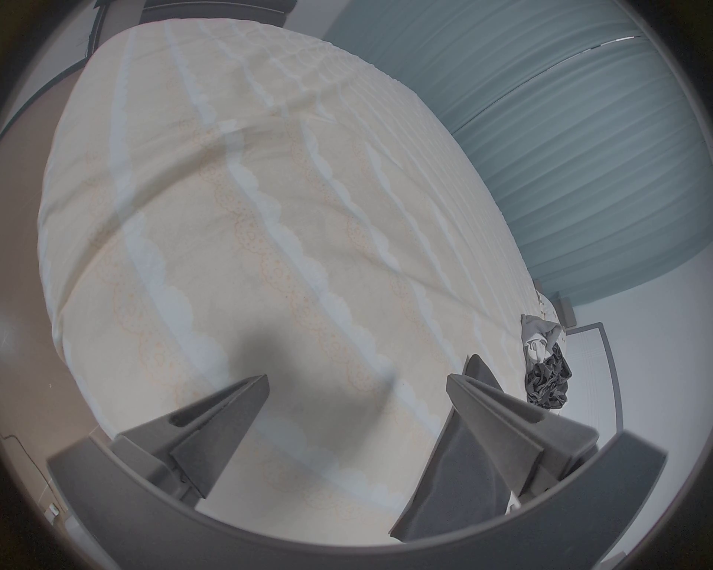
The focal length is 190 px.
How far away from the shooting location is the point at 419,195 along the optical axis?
0.253 meters

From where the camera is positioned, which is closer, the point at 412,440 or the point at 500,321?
the point at 412,440

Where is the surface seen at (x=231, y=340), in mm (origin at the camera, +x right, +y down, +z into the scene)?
(-62, 27, 84)

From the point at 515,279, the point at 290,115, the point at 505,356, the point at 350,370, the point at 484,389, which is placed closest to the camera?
the point at 484,389

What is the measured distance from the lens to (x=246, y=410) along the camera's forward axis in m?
0.067

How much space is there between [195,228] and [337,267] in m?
0.094

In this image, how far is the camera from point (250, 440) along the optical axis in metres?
0.072

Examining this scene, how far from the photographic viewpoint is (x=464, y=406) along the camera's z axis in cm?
7.2

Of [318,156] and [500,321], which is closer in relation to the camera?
[318,156]

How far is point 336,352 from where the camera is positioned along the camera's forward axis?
11.8 centimetres

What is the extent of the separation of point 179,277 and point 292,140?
0.493 ft

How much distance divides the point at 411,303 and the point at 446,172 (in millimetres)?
425

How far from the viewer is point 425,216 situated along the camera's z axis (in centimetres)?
24.1

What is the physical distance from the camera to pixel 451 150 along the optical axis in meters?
0.606

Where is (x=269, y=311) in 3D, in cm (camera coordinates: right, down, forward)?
(-4.8, 1.5, 10.1)

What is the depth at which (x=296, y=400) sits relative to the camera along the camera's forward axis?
0.094 meters

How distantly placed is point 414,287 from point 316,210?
113 millimetres

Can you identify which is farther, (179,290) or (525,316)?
(525,316)

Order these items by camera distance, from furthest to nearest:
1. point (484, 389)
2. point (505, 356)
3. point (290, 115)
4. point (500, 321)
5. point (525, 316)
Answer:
point (525, 316), point (500, 321), point (505, 356), point (290, 115), point (484, 389)

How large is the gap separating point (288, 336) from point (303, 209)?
9.0cm

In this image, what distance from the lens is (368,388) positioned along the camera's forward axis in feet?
0.399

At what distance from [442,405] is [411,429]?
4.8cm

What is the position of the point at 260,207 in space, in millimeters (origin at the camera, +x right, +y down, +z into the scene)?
(-62, -51, 115)
